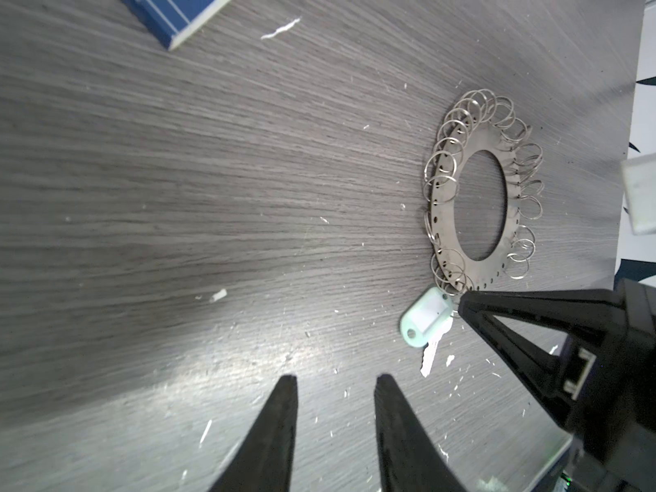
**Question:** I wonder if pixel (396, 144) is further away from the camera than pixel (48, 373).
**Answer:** yes

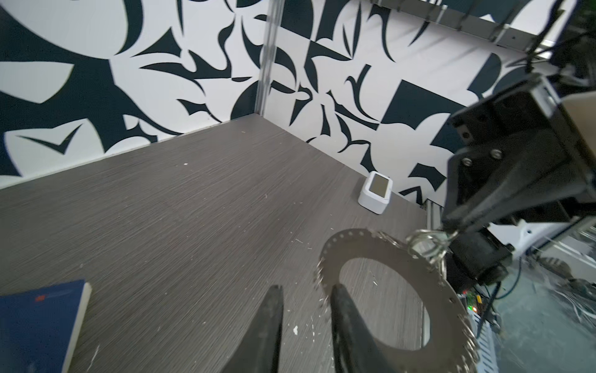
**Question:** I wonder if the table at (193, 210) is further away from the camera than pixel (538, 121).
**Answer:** yes

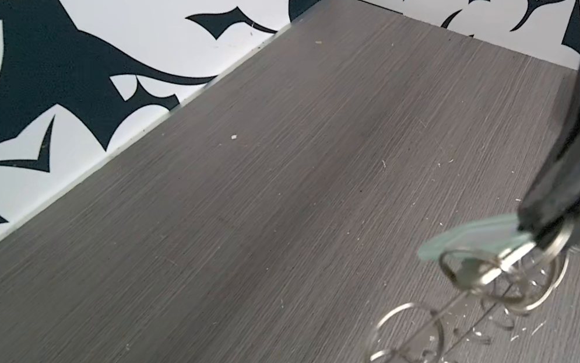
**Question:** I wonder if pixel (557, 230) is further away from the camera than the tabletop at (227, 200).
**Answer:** no

